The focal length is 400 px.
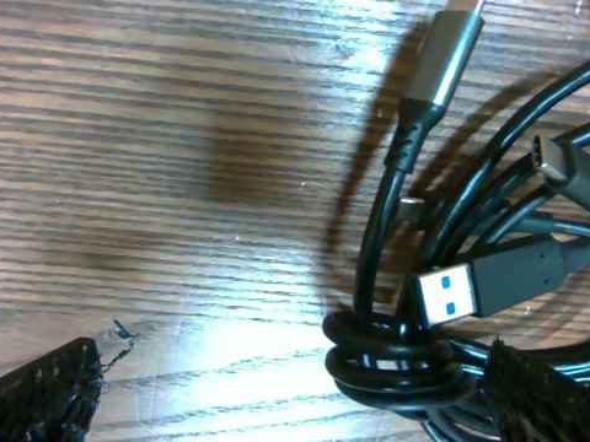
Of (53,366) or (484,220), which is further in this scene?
(484,220)

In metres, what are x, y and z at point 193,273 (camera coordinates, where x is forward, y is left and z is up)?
(0.120, 0.030, -0.016)

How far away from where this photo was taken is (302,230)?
0.385 feet

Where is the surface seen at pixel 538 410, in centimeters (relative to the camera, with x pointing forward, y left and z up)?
(7.5, -4.7, -3.6)

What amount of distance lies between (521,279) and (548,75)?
2.33 inches

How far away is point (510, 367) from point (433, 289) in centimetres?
2.4

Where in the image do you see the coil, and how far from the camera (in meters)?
(389, 356), 0.097 meters

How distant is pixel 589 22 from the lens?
4.12 inches

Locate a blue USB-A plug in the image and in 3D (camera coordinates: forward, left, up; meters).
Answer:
(451, 294), at (0.087, -0.034, -0.016)

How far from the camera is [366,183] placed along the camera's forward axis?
0.114 m

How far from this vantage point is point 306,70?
10.5cm

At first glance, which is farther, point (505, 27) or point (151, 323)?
point (151, 323)

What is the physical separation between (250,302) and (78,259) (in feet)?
0.171

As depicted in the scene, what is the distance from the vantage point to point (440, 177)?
4.50 inches

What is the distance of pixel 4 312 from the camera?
121 mm

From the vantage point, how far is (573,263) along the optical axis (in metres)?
0.094

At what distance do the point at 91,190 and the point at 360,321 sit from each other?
0.082 meters

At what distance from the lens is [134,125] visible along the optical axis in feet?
0.353
